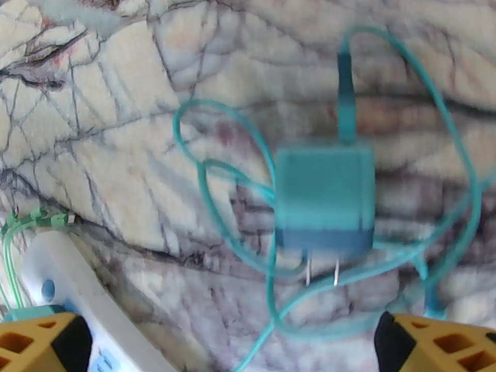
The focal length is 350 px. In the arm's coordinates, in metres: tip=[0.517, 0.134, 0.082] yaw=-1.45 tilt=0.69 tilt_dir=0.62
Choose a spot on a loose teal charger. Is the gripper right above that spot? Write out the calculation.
Loose teal charger: pixel (325, 199)
Where the gripper would land: (299, 260)
Offset right in the picture ~ 0.017 m
Offset up in the picture ~ 0.032 m
Picture right, in the arm's axes = (cos(yaw), sin(yaw)) = (cos(-1.45), sin(-1.45)) = (0.121, -0.993)
Picture up, in the arm's axes = (-sin(yaw), cos(yaw)) = (0.993, 0.121)
Move = offset right * picture right + offset up * picture up = 0.017 * (0.121, -0.993) + 0.032 * (0.993, 0.121) = (0.034, -0.013) m
Target = tip + move = (0.517, 0.134) + (0.034, -0.013) = (0.551, 0.121) m
Length of the move = sqrt(0.034**2 + (-0.013)**2) = 0.036 m
Lined up (within 0.02 m)? 0.036 >= 0.02, so no
